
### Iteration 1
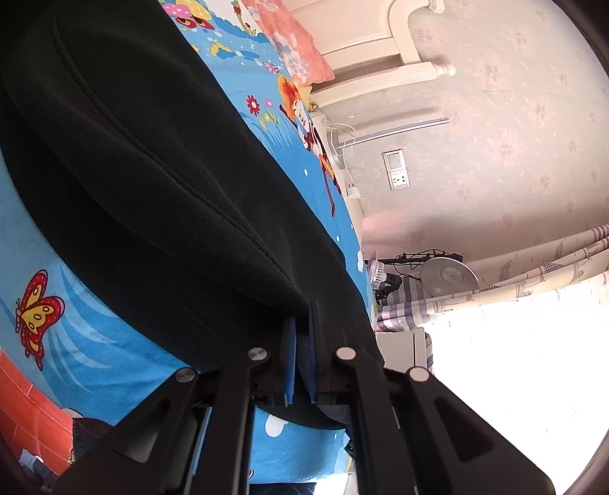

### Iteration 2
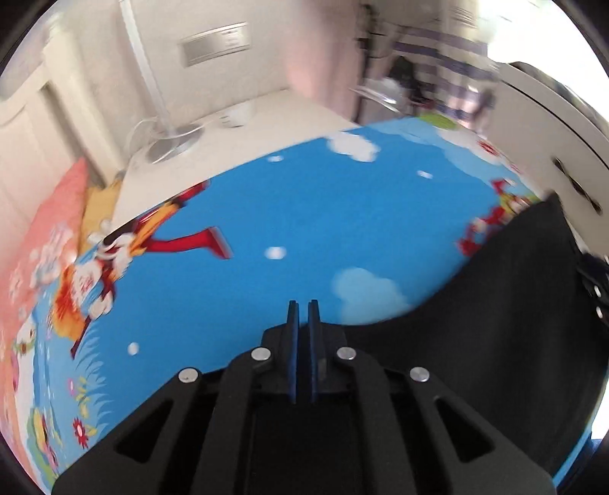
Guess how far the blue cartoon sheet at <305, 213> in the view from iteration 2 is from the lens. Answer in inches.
9.1
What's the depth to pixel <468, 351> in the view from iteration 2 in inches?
4.2
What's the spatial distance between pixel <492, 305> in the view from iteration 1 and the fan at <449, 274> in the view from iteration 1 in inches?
11.2
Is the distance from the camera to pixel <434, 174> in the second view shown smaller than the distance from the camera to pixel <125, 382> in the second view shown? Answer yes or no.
no
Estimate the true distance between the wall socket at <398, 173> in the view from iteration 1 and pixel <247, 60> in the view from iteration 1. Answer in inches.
30.9
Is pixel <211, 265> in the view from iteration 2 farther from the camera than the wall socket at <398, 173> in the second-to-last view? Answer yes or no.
no
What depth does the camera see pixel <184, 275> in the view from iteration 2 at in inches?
7.9
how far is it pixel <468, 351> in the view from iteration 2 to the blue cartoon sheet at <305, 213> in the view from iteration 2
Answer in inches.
7.3
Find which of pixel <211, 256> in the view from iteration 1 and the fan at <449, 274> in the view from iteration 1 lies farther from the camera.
fan at <449, 274> in the view from iteration 1
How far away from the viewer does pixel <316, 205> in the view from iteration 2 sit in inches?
9.3
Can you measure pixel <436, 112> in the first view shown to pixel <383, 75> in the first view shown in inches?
10.3
